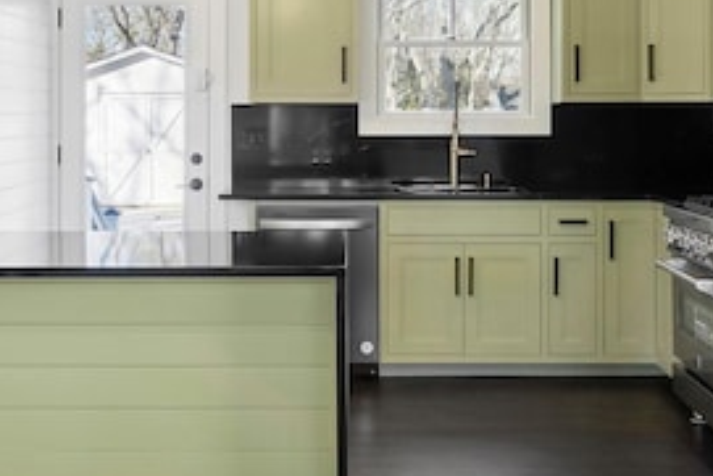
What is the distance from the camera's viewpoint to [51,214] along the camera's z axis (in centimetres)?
604

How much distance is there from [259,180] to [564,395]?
6.52ft

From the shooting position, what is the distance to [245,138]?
616 cm

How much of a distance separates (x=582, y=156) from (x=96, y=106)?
266cm

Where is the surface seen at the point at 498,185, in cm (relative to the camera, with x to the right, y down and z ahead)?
(78, -29, 623)

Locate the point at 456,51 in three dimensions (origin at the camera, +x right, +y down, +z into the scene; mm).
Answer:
(557, -1040, 6229)

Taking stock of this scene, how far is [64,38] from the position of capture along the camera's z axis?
604 cm

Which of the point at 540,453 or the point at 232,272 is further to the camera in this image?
the point at 540,453

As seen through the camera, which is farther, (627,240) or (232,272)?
(627,240)

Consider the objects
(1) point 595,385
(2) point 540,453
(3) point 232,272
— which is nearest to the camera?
(3) point 232,272

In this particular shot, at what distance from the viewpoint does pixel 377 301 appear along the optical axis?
5.73m

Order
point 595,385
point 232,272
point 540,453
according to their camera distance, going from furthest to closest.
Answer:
1. point 595,385
2. point 540,453
3. point 232,272

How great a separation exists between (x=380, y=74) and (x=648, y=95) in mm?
1459

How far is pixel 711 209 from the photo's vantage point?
466 centimetres

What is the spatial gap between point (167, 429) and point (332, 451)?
48 cm

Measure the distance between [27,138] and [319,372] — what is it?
2.96 metres

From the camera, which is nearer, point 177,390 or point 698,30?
point 177,390

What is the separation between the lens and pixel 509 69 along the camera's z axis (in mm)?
6243

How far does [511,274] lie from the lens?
18.8ft

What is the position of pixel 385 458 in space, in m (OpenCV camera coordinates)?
(0.11, 0.83, 4.42)

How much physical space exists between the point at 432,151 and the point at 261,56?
1.10 meters

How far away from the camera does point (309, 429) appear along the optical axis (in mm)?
3295

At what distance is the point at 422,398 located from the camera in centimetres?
536
